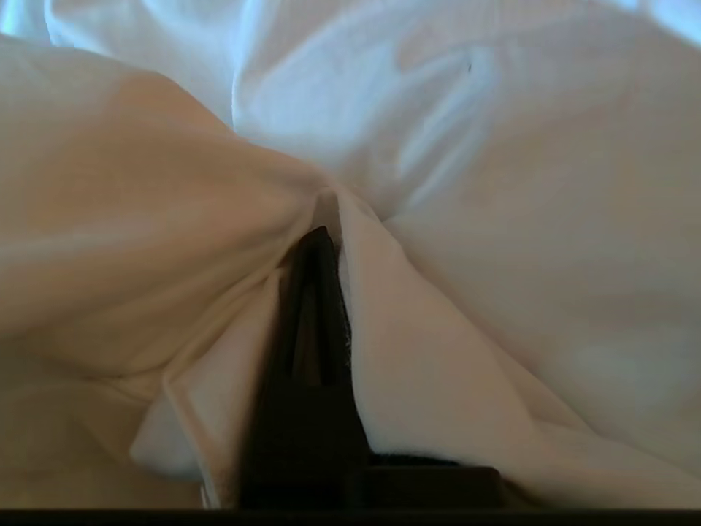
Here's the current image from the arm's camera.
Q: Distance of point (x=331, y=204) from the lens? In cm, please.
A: The distance between the lens and point (x=331, y=204) is 13.6 cm.
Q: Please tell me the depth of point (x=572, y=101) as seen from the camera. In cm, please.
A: From the viewpoint of this photo, point (x=572, y=101) is 14.9 cm away.
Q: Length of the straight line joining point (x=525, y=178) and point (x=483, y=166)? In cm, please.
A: The estimated distance from point (x=483, y=166) to point (x=525, y=178) is 1.3 cm.
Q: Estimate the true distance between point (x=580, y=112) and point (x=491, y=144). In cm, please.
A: Point (x=580, y=112) and point (x=491, y=144) sit about 2.9 cm from each other.
